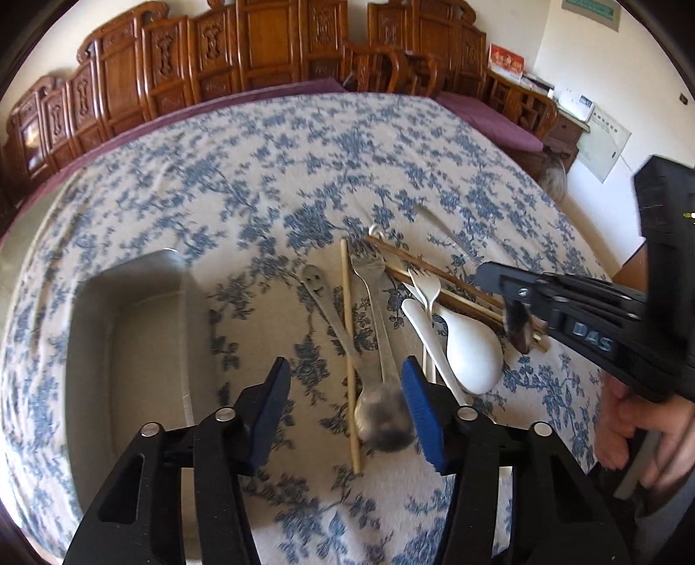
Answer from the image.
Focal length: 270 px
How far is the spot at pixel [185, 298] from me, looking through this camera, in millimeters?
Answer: approx. 147 mm
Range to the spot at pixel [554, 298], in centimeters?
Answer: approx. 10.1 cm
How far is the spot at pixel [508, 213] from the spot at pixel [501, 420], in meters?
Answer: approx. 0.268 m
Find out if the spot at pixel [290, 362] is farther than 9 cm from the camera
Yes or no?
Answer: yes
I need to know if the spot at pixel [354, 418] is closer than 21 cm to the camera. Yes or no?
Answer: yes
